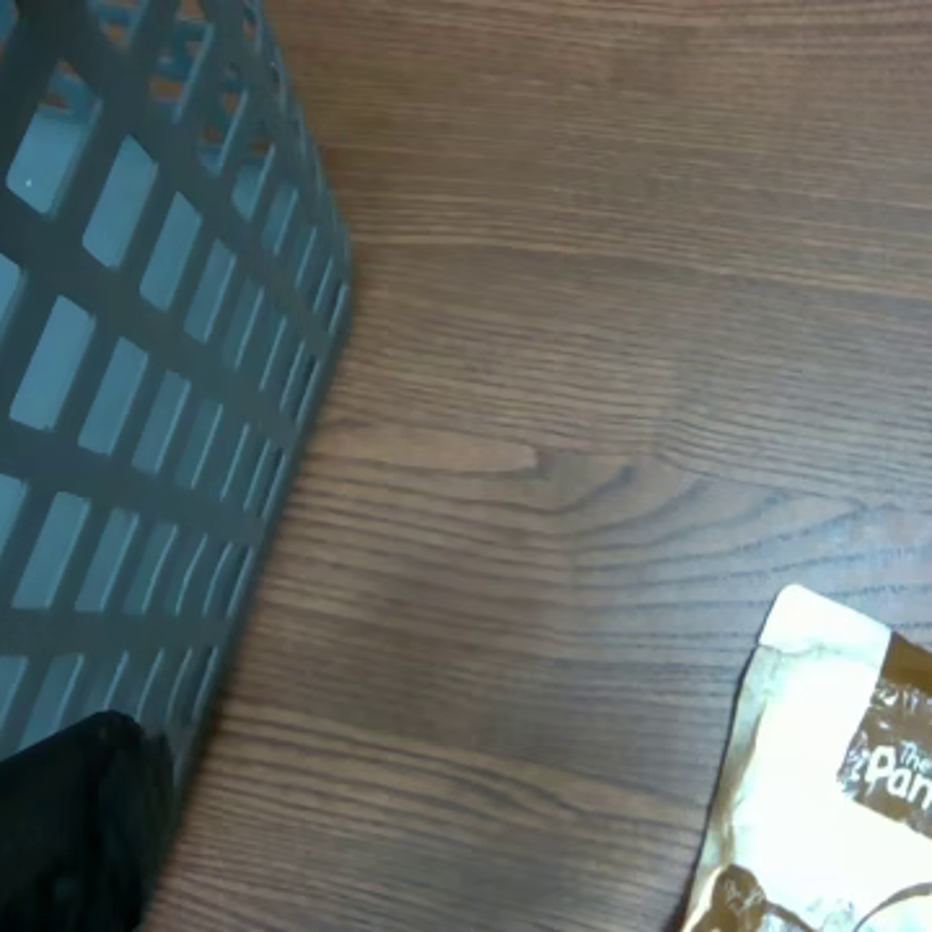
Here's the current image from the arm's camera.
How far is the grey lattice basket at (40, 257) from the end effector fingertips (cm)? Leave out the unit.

14.3

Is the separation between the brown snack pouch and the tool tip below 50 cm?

yep

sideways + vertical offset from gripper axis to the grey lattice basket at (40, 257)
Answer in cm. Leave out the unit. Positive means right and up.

-10.1, 3.7

